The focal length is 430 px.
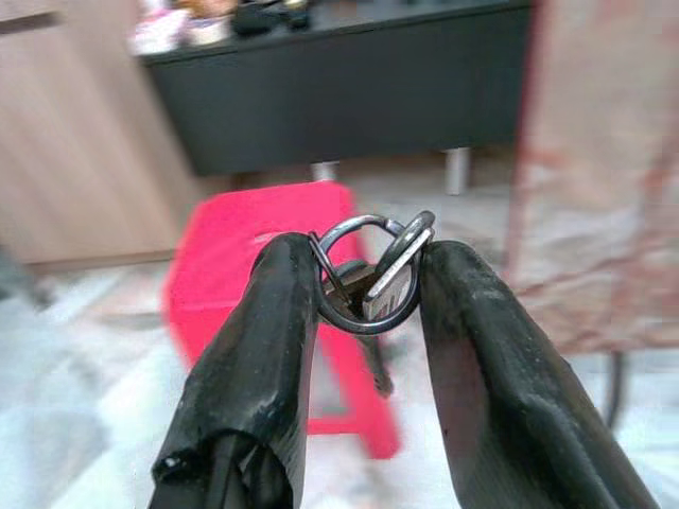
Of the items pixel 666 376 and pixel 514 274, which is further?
pixel 666 376

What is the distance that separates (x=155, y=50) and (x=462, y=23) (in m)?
0.724

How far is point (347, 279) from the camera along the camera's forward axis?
0.320 feet

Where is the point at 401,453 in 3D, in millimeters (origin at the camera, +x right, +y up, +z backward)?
(129, -400, -840)

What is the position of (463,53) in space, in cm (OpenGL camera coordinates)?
(29.6, 45.9, -99.0)

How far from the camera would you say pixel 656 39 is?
0.374 meters

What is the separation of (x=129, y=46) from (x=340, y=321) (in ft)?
3.848

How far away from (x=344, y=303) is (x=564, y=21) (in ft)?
1.295

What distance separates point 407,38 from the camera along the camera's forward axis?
96.9 centimetres

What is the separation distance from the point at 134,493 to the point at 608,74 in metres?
1.044

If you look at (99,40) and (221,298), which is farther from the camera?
(99,40)

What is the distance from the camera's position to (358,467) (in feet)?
2.737

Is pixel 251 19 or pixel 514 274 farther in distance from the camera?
pixel 251 19

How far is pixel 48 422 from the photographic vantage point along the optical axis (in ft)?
3.340

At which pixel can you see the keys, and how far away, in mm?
(383, 278), 88 mm

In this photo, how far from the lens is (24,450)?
977 mm

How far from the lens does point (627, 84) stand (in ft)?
1.314

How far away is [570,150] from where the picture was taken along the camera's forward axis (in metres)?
0.448
